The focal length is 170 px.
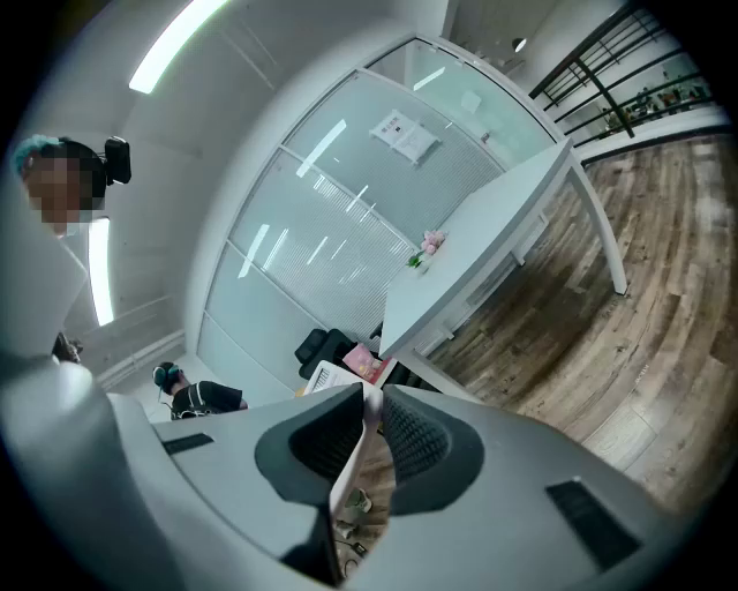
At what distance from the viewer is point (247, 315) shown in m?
1.752

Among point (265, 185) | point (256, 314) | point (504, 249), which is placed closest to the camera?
point (504, 249)

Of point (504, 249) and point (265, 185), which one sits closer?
point (504, 249)

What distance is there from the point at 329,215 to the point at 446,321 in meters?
1.448

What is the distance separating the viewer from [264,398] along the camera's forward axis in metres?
2.100

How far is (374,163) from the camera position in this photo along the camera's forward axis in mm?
1267

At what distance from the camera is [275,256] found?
1551mm

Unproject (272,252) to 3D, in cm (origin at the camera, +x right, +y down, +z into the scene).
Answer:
(-96.8, -44.1, 154.0)

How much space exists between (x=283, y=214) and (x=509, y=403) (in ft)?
7.150

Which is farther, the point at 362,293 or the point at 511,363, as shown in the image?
the point at 362,293

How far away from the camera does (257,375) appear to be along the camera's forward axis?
1984 millimetres

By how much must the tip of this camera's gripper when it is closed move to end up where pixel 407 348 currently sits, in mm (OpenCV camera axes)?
(119, 105, 418)

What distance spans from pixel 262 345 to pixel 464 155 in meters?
2.861

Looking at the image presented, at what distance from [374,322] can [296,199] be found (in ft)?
4.463

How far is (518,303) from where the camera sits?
108.0cm

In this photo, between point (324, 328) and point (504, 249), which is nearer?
point (504, 249)

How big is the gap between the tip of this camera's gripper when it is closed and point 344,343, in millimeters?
1329

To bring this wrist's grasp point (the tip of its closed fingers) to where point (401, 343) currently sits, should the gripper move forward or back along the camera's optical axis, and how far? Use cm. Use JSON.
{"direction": "forward", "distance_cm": 41.4}

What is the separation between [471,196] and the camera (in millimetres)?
1091

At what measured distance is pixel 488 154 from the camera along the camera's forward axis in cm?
111.1

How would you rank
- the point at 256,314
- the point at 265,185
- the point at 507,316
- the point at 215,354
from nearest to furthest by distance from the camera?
1. the point at 507,316
2. the point at 265,185
3. the point at 256,314
4. the point at 215,354

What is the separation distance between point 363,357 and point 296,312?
34.54 inches

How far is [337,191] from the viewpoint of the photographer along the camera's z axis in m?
1.354

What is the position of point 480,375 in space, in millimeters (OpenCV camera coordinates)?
(716, 518, 982)

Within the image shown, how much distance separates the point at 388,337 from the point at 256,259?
5.448 ft

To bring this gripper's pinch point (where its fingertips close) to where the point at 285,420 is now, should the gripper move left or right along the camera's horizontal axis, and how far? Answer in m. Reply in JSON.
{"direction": "left", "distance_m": 0.028}

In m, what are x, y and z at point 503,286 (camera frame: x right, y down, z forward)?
(1.183, -0.094, 1.345)
